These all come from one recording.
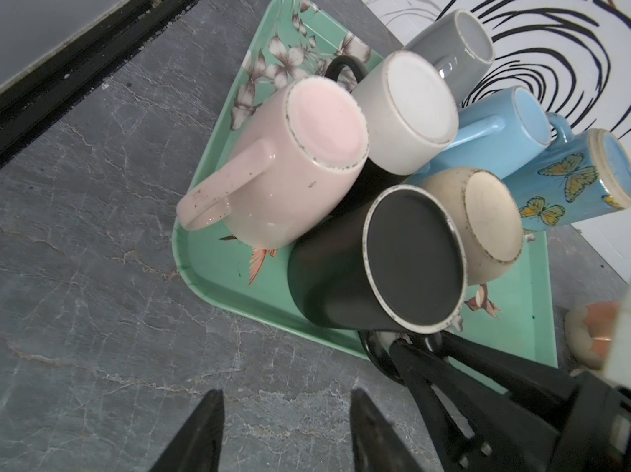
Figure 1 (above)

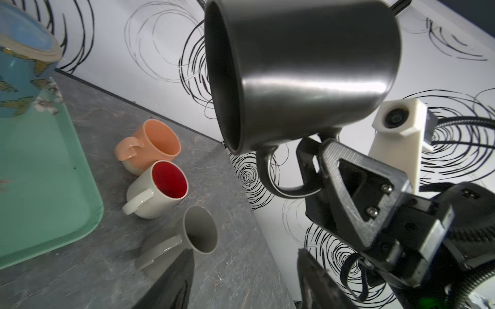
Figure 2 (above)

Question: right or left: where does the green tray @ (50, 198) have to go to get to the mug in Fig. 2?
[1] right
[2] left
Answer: [1] right

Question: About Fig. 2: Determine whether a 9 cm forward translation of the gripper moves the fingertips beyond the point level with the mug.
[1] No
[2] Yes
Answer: [1] No

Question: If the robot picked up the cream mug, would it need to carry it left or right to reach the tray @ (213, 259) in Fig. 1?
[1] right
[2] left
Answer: [2] left

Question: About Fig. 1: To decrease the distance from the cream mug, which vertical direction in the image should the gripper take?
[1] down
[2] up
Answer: [2] up

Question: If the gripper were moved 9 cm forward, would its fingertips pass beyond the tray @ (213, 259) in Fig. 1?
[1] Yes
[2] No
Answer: [2] No

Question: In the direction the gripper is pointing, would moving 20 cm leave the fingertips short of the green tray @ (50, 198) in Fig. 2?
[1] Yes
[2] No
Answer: [2] No

